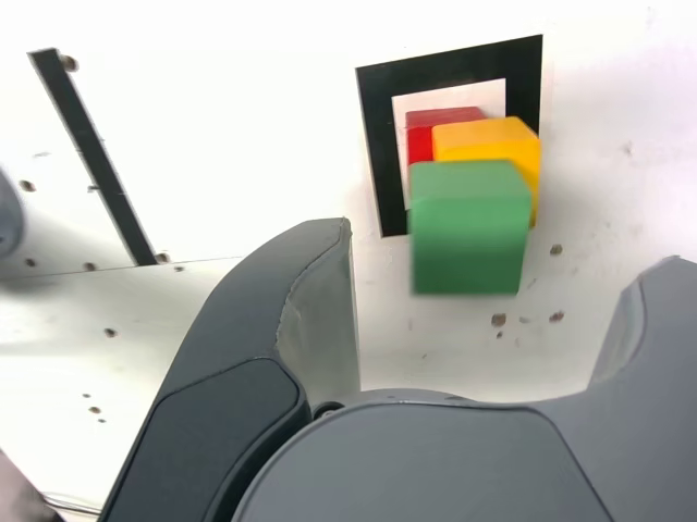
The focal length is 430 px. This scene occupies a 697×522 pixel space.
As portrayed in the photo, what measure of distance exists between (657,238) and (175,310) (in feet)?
1.13

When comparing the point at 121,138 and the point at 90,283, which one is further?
the point at 90,283

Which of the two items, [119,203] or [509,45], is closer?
[509,45]

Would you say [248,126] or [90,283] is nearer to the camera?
[248,126]

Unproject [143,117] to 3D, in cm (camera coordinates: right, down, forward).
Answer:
(-12.5, -8.9, 26.2)

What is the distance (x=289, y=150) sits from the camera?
0.858 feet

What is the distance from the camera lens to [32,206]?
30.6 centimetres

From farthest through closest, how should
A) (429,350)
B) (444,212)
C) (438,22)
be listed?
(429,350) → (438,22) → (444,212)

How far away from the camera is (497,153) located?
0.542 ft

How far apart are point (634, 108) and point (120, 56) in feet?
0.95

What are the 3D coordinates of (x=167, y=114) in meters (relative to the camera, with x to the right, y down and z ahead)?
(-0.109, -0.090, 0.259)

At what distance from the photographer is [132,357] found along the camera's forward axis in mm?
377

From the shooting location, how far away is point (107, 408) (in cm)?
42.2

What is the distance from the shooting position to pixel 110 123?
266 mm

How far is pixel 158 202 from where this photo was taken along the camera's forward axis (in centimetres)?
29.2

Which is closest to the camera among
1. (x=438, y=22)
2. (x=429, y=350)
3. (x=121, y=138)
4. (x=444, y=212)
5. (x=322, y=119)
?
(x=444, y=212)

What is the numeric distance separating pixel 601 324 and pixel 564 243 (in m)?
0.08

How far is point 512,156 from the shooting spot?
165 mm

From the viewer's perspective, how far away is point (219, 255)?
0.31 metres

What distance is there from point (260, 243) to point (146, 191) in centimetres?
8.4

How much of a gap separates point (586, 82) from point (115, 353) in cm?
40.7

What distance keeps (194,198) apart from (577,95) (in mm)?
239

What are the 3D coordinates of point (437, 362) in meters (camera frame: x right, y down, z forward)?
(0.073, 0.080, 0.336)
